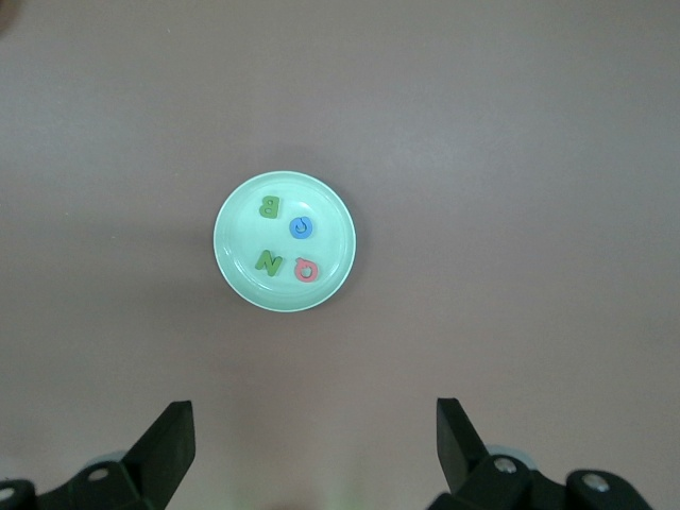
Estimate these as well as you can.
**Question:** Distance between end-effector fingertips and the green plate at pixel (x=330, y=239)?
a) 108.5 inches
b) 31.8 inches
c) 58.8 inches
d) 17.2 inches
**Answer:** d)

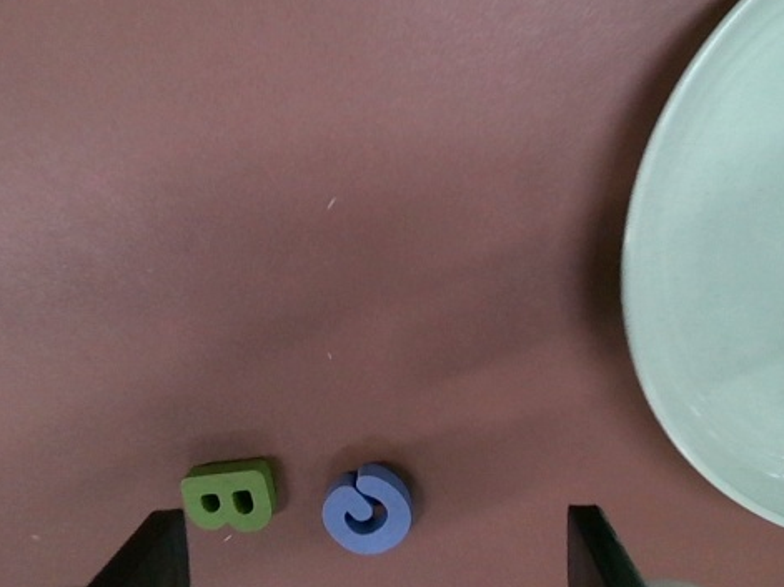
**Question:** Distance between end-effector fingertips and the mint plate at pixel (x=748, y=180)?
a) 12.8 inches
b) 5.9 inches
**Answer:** b)

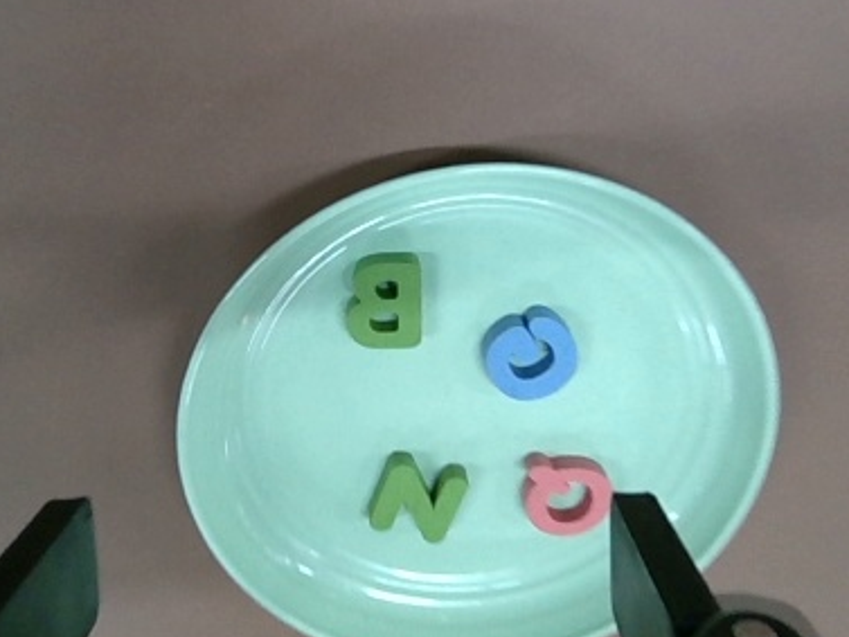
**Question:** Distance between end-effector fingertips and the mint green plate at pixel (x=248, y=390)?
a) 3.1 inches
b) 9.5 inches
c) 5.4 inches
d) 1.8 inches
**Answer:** c)

